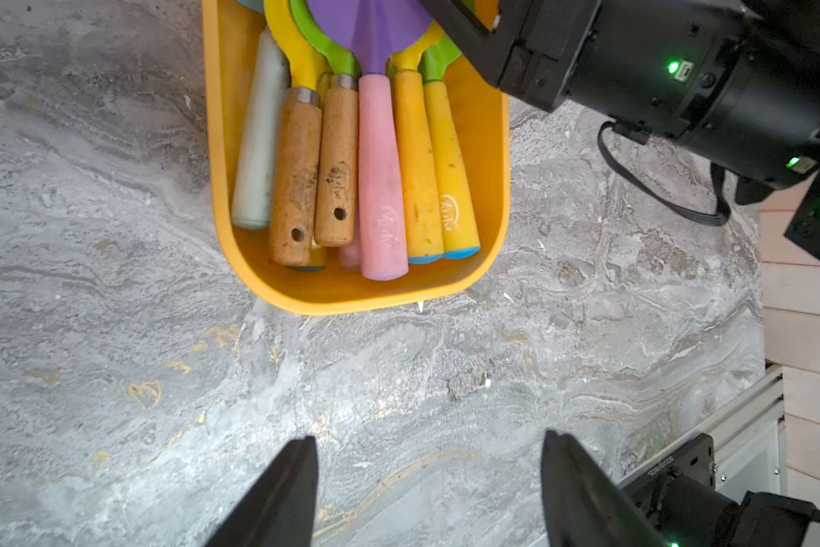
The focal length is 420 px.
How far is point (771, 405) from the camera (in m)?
0.588
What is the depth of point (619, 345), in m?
0.414
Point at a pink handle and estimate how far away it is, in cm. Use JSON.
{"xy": [380, 183], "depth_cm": 21.9}
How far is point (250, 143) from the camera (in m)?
0.220
